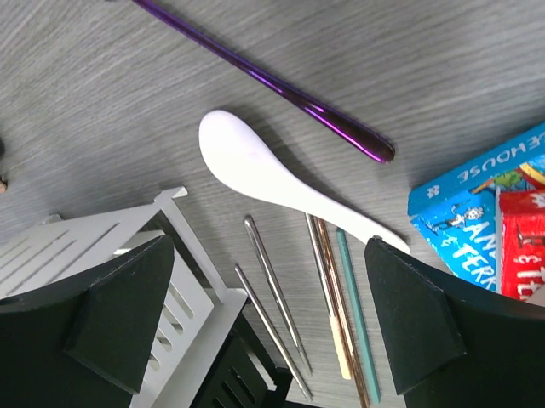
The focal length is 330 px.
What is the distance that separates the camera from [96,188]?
10.49 inches

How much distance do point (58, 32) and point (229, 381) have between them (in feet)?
0.861

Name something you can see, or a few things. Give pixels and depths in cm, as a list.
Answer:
- colourful book [477, 212]: 13.8 cm
- white ceramic soup spoon [255, 174]: 17.8 cm
- chopsticks [336, 314]: 24.1 cm
- purple utensil [272, 85]: 15.9 cm

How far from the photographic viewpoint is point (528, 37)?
0.118 metres

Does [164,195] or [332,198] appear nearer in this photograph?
[332,198]

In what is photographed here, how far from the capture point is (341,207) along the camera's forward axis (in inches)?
7.21

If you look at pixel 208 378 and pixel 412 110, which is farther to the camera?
pixel 208 378

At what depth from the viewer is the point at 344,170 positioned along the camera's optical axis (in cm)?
17.6

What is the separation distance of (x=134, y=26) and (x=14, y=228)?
0.313m

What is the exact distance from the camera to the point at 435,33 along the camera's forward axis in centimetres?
12.7

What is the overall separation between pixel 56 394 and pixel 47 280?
0.426ft

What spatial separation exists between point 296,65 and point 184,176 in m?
0.108

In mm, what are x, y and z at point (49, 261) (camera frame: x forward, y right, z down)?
(207, -141, 36)

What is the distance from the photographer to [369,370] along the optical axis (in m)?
0.265

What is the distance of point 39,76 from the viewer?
0.218m

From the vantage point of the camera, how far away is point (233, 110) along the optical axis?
17.9cm

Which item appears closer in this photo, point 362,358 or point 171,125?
point 171,125

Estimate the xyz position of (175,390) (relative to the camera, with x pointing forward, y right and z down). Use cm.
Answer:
(21.4, -6.3, 12.1)
